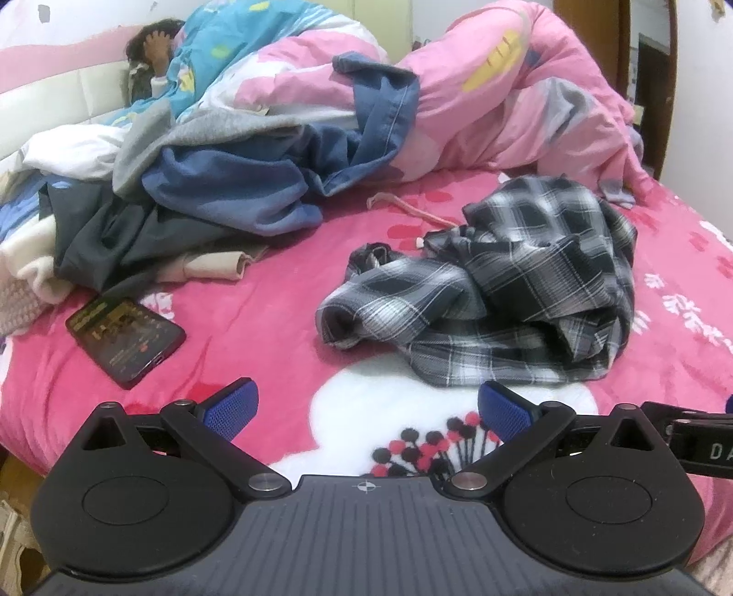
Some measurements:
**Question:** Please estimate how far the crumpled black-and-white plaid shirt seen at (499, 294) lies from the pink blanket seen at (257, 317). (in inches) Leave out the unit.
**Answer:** 7.8

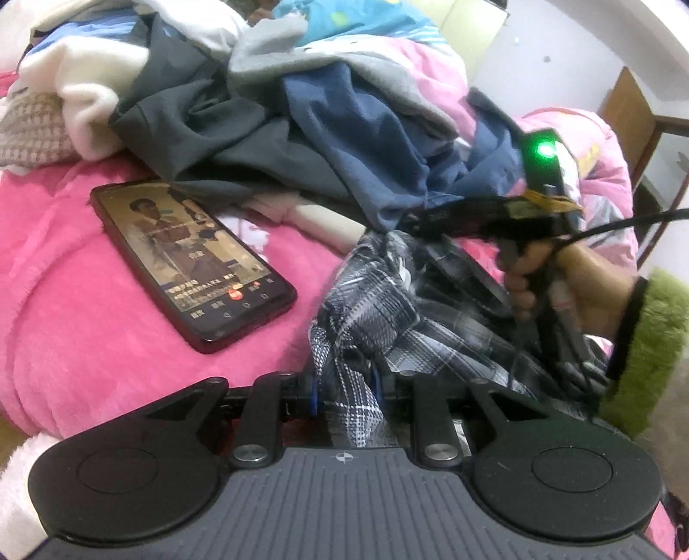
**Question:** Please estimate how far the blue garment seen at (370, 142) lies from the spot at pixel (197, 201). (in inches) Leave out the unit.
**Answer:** 5.8

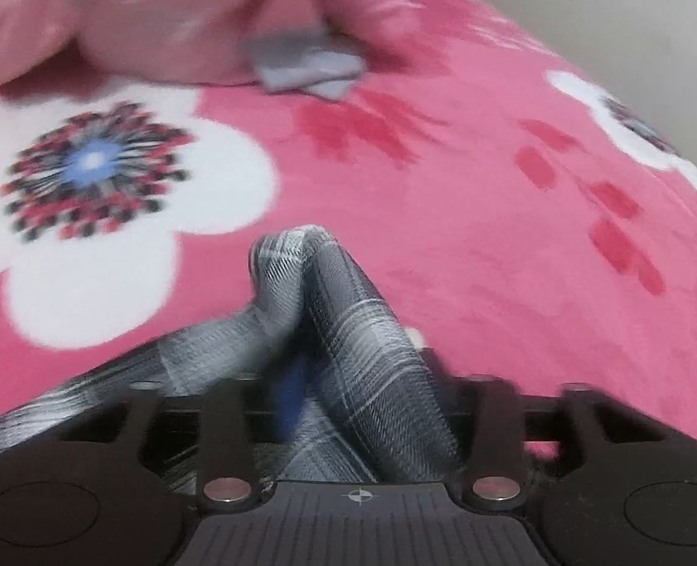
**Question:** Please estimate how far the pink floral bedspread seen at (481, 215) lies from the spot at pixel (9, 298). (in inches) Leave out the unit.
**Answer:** 12.1

